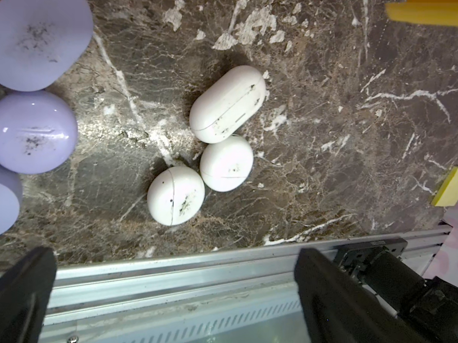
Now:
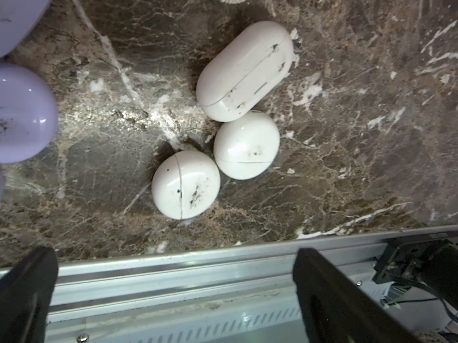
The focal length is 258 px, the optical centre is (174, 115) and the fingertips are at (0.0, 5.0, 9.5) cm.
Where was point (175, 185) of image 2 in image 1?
[169, 195]
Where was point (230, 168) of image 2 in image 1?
[213, 182]
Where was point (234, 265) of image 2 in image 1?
[211, 269]
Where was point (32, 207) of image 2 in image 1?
[41, 214]
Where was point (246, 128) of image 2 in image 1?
[227, 149]
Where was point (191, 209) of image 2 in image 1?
[180, 216]
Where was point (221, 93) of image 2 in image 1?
[210, 120]
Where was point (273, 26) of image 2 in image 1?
[251, 70]
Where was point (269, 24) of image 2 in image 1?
[248, 68]
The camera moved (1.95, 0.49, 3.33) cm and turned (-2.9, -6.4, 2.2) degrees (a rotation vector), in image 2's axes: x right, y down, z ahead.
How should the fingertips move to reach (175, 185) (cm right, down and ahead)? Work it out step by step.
In image 1: (169, 195)
Lens distortion: small
Corrected for the turn = (169, 195) rotated by (2.9, 6.4, -2.2) degrees = (201, 181)
Parallax in x = 201 − 175 = 26 px
Pixels from centre = 201 − 174 = 27 px
Depth = (focal length × move right − pixels from centre × move ahead) / parallax = (258 × 1.95 − 27 × 3.33) / 26 = (503.1 − 89.91) / 26 = 413.19 / 26 = 15.9 cm
Right of the camera ≈ 0.1 cm
Down from the camera ≈ 4.1 cm
From the fingertips = (right, down, depth) − fingertips = (0.1, 4.1, 15.9) − (0.0, 5.0, 9.5) = (0.1, -0.9, 6.4) cm
Is that point where the fingertips would close? no
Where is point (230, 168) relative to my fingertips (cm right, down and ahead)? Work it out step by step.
In image 1: (213, 182)
Lens distortion: small
Corrected for the turn = (213, 182) rotated by (2.9, 6.4, -2.2) degrees = (245, 168)
Parallax in x = 245 − 230 = 15 px
Pixels from centre = 245 − 174 = 71 px
Depth = (focal length × move right − pixels from centre × move ahead) / parallax = (258 × 1.95 − 71 × 3.33) / 15 = (503.1 − 236.43) / 15 = 266.67 / 15 = 17.8 cm
Right of the camera ≈ 3.9 cm
Down from the camera ≈ 3.4 cm
From the fingertips = (right, down, depth) − fingertips = (3.9, 3.4, 17.8) − (0.0, 5.0, 9.5) = (3.9, -1.6, 8.3) cm
Is that point where the fingertips would close? no
